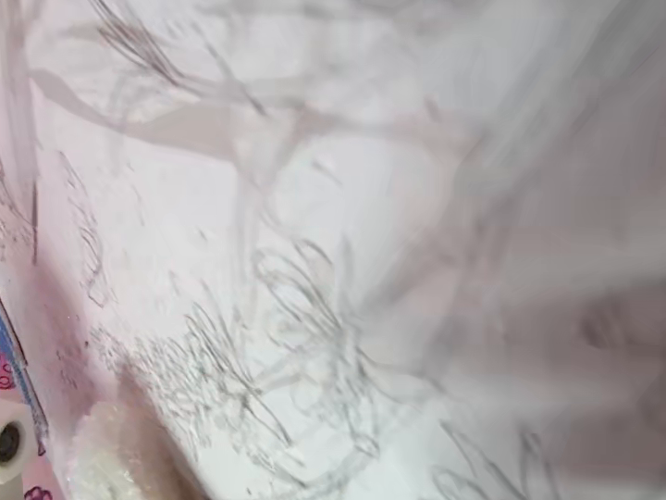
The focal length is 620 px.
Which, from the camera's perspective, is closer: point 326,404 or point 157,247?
point 326,404

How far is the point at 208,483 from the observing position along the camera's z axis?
0.696ft

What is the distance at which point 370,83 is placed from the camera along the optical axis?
9.7 cm

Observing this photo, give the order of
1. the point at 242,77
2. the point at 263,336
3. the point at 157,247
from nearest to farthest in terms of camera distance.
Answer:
1. the point at 242,77
2. the point at 263,336
3. the point at 157,247

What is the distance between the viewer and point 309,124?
0.111 metres

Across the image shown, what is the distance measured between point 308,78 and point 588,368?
0.195ft

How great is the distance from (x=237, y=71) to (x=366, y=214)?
40 millimetres

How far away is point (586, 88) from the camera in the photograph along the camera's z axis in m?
0.073

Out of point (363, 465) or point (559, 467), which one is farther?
point (363, 465)

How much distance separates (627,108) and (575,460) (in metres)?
0.041

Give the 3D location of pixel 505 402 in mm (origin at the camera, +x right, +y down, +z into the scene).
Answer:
(24, 21, 92)

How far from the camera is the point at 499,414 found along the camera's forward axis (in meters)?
0.094

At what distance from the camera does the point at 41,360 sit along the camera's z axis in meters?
0.470

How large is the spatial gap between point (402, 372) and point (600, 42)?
55 millimetres

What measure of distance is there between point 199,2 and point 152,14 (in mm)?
23

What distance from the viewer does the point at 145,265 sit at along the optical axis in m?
0.198

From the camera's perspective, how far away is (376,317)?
0.362ft

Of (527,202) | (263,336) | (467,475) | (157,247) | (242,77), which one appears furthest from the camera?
(157,247)

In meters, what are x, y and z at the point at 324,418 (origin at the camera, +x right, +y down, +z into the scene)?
(-0.002, 0.034, 0.133)

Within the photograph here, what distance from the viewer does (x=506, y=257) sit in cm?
8.6

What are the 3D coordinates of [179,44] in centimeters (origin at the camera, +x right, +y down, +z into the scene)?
(-3.4, -4.0, 13.9)

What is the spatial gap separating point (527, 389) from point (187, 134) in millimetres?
95

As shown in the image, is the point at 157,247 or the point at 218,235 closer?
the point at 218,235
